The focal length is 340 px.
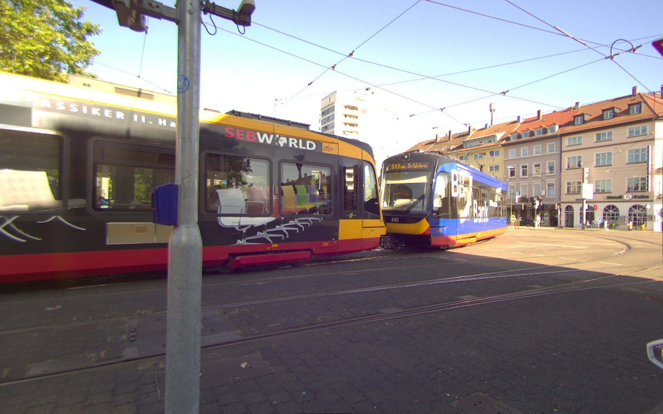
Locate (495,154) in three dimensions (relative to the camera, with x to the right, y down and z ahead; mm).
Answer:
(30685, -9971, 64503)

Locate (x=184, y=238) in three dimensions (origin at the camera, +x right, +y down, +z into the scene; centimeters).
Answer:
(-286, 53, 648)

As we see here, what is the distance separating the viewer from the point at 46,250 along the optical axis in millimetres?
5227

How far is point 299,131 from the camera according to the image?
26.5 ft

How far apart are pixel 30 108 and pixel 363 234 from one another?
23.7 feet

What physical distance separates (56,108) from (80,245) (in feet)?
6.95

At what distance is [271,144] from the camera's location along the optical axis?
7658 mm

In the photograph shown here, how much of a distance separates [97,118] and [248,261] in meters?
3.69

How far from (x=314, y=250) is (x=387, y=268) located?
1820 millimetres

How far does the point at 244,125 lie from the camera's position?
23.8 feet

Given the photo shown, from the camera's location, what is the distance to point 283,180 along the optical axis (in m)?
7.83

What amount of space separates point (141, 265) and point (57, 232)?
132 cm

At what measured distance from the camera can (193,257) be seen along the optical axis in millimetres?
6574

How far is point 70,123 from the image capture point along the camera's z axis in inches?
213

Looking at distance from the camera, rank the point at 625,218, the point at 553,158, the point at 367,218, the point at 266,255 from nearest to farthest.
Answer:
the point at 266,255 → the point at 367,218 → the point at 625,218 → the point at 553,158

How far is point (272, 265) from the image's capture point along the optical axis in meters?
7.80

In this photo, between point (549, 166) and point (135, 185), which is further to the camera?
point (549, 166)

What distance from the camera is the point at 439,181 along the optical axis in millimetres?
11727

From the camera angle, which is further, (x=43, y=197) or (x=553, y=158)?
(x=553, y=158)

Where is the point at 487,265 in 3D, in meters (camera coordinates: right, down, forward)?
(3.92, 1.38, 8.72)

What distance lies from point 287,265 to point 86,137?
453cm

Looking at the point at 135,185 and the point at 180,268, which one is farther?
the point at 135,185

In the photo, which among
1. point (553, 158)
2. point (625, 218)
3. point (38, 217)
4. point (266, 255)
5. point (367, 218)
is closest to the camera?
point (38, 217)
